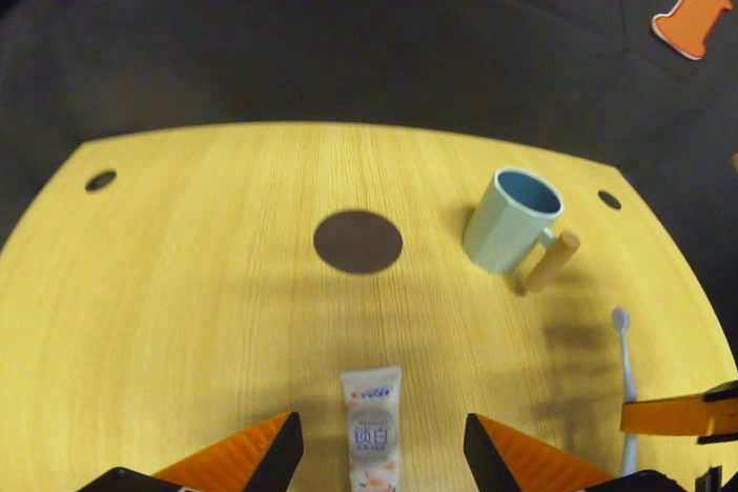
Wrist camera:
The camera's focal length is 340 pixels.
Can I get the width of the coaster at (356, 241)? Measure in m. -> 0.087
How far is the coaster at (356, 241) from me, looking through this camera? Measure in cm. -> 32.2
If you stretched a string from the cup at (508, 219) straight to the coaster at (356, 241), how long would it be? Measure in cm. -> 14.3
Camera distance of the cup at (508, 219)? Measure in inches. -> 10.6
